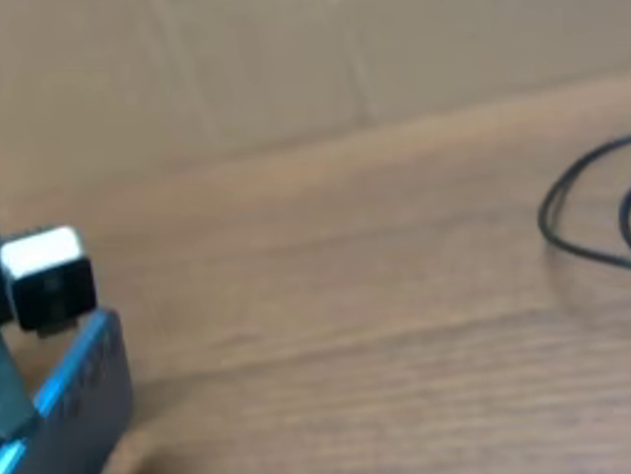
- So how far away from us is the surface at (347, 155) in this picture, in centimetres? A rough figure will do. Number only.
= 62
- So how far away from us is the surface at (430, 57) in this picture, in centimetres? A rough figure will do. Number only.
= 61
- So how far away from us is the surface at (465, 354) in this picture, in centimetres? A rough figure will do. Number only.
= 39
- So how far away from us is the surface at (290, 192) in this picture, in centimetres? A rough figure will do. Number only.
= 60
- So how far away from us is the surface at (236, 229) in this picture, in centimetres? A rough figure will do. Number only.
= 58
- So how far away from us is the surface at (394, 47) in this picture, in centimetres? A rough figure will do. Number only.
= 62
